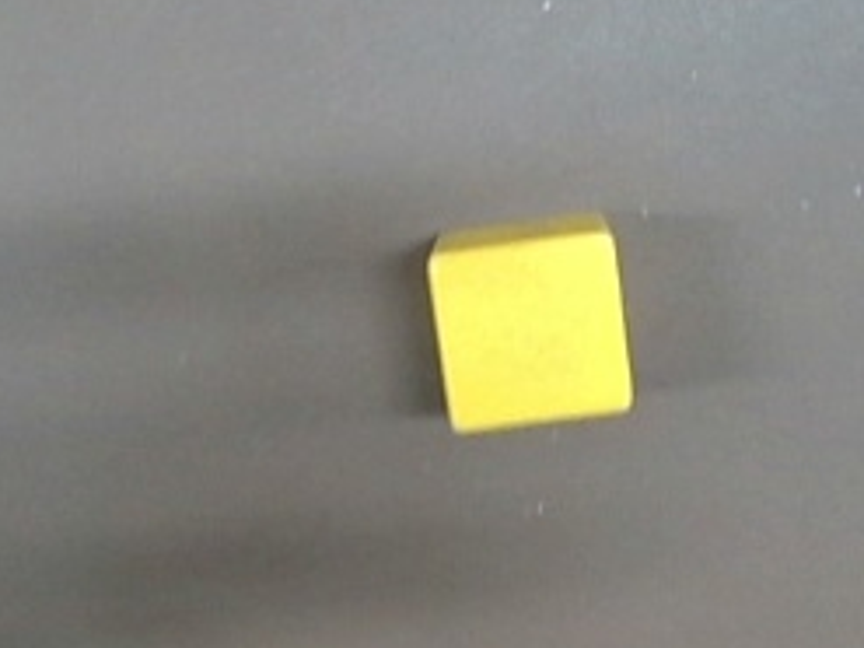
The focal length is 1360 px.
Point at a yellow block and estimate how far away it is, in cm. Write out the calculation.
Location: (526, 295)
Edge pixels: (517, 226), (542, 421)
Size in the image = √((542 − 517)² + (421 − 226)²) = 197 px
Actual size ≈ 5.4 cm
Distance = focal length × actual size / size in the image = 1360 × 5.4 / 197 = 37.3 cm
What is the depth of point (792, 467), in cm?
42.3
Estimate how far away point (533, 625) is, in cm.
44.0
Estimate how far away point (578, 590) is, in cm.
43.6
